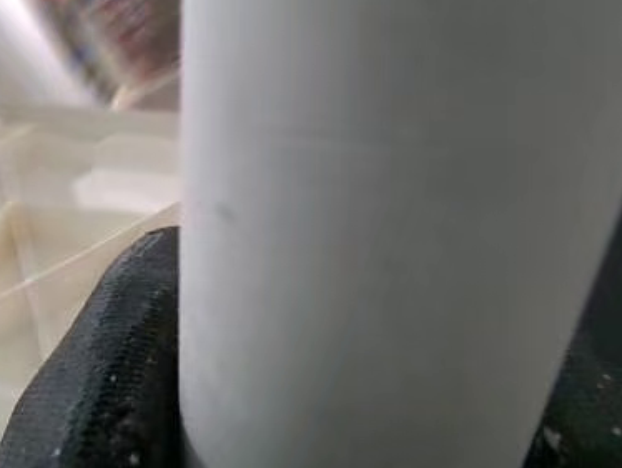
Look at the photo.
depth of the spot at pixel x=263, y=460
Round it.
Maybe 6 centimetres.
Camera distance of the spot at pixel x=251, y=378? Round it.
5 centimetres, roughly.
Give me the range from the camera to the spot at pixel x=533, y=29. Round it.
5 centimetres, roughly.
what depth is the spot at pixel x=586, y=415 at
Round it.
6 centimetres from the camera.
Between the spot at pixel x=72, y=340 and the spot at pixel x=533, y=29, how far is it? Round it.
5 centimetres
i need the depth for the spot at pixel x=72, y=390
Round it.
I'd say 6 centimetres.
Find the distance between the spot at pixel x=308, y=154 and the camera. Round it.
5 centimetres or so.
